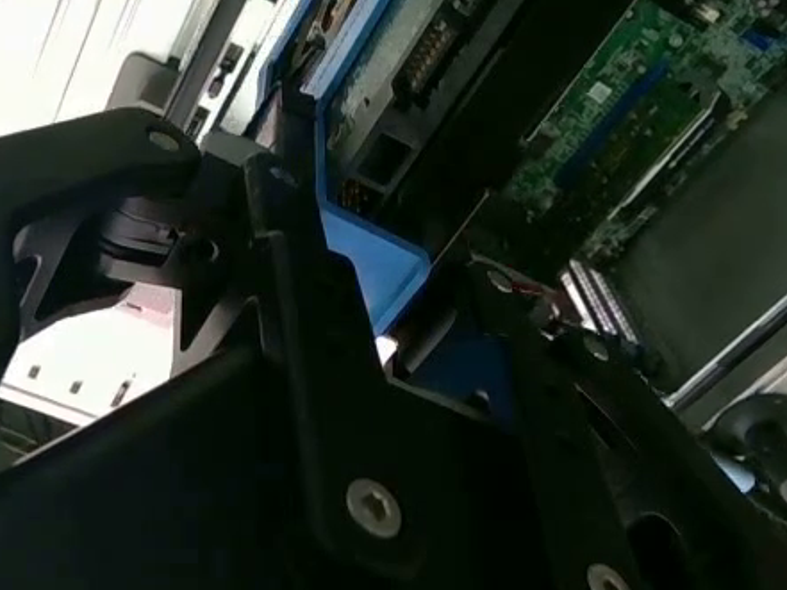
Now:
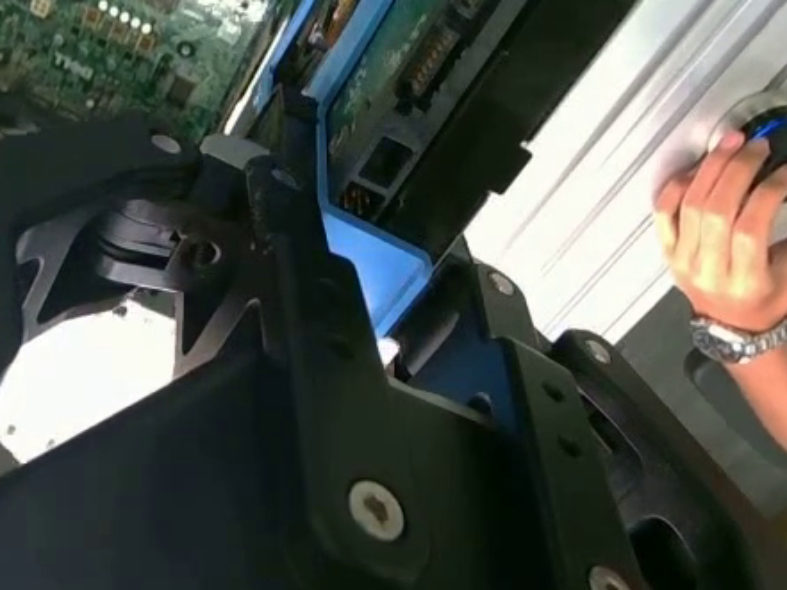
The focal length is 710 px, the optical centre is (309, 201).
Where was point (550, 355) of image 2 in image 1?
on the gripper
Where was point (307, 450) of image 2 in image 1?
on the gripper
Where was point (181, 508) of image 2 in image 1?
on the gripper
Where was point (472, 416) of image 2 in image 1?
on the gripper
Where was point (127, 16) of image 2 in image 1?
hidden
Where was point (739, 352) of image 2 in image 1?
out of view
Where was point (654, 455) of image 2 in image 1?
on the gripper
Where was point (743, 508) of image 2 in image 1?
on the gripper
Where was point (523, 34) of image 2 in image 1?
moved
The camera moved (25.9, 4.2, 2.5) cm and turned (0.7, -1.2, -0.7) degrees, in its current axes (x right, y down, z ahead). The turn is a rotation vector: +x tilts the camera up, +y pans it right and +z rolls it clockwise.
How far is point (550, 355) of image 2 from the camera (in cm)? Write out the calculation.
Same point in image 1: it moves with the camera, so can't triangulate
Depth by eye: about 12.3 cm
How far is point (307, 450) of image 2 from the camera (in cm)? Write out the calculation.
Same point in image 1: it moves with the camera, so can't triangulate
Depth by eye: about 6.8 cm
